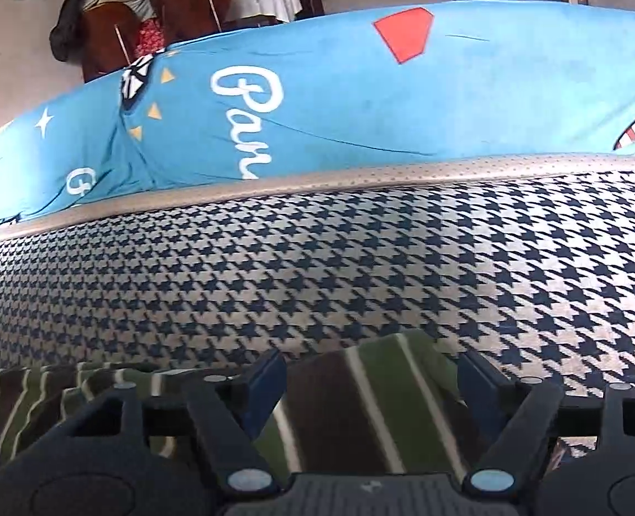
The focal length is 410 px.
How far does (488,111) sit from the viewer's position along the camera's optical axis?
36.4 cm

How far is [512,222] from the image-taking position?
0.30 metres

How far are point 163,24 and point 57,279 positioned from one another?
4.976 ft

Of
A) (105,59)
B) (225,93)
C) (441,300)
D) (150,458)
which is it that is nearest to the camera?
(150,458)

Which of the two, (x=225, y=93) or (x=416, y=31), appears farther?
(x=225, y=93)

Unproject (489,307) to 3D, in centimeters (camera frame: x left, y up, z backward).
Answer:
(-10.9, -3.2, -24.5)

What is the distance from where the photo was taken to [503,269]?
0.878ft

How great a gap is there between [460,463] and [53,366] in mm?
318

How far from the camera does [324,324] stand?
10.62 inches

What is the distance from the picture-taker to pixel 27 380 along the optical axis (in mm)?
278

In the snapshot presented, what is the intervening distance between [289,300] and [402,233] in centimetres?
10.4

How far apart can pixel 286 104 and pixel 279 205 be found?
110 millimetres

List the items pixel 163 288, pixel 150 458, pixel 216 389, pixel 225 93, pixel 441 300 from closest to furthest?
pixel 150 458, pixel 216 389, pixel 441 300, pixel 163 288, pixel 225 93

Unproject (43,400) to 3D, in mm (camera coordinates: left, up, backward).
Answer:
(221, -109, -260)

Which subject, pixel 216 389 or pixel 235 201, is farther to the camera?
pixel 235 201

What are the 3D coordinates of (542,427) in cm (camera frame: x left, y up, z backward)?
(-4.2, -3.2, -6.4)

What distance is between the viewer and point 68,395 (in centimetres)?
24.7

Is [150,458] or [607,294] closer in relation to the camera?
[150,458]

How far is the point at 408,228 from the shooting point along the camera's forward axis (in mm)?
326

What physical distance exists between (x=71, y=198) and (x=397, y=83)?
1.580 ft

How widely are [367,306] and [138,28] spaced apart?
1.79m

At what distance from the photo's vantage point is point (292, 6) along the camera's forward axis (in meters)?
1.69

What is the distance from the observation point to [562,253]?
261 millimetres
